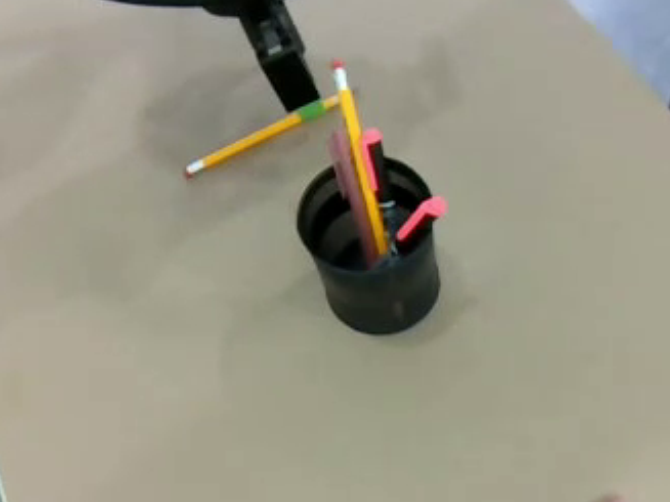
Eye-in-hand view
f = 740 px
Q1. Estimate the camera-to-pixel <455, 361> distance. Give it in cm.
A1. 49.6

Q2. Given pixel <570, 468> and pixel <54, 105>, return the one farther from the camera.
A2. pixel <54, 105>

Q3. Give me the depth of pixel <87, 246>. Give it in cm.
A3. 59.2

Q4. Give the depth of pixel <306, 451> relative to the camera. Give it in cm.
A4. 48.2

